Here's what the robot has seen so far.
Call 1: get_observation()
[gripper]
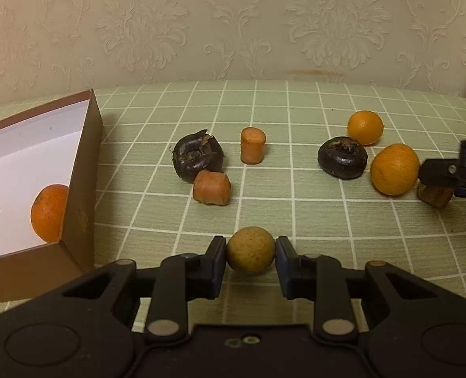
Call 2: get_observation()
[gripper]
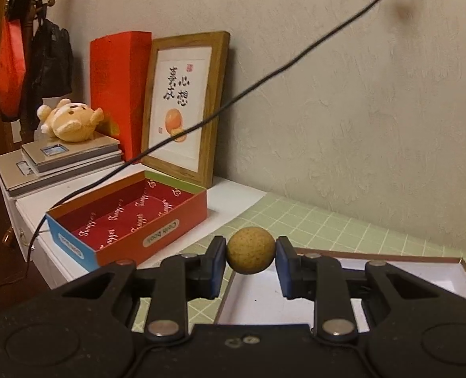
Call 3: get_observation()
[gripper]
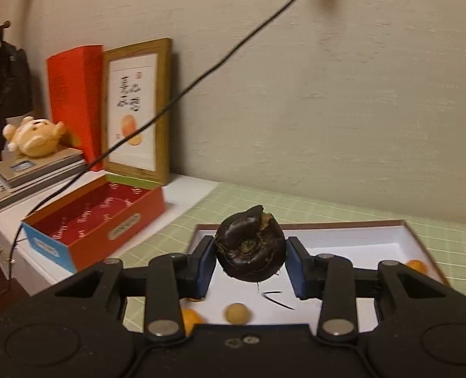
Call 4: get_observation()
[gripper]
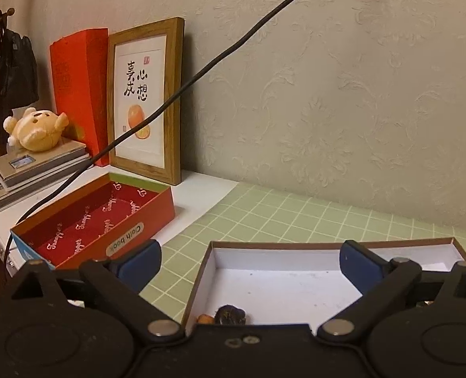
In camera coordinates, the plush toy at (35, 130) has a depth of 63.6 centimetres.
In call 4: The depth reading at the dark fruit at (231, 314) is 26.6 centimetres.
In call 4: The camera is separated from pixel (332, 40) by 40.6 centimetres.
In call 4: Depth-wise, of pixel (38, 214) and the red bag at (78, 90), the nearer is pixel (38, 214).
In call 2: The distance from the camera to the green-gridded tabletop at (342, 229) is 47.8 centimetres.
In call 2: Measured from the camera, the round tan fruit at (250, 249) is 13.3 centimetres away.
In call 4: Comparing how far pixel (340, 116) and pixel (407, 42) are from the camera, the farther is pixel (340, 116).
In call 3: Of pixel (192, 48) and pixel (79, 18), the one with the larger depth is pixel (79, 18).
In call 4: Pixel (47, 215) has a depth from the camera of 43.7 centimetres.
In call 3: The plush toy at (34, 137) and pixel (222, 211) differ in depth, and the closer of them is pixel (222, 211).
